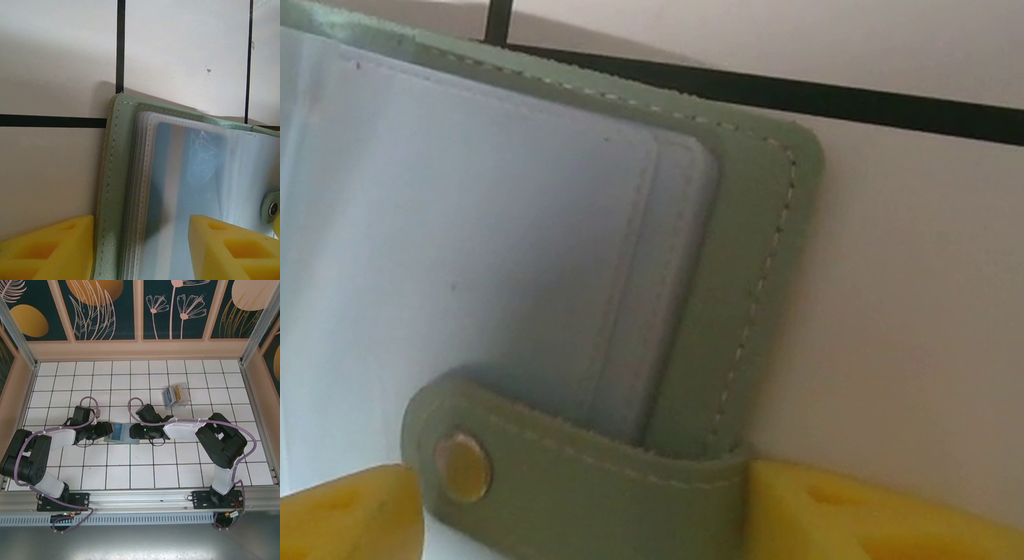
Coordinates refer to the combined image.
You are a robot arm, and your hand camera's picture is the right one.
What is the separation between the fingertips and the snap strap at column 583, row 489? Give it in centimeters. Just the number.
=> 0.7
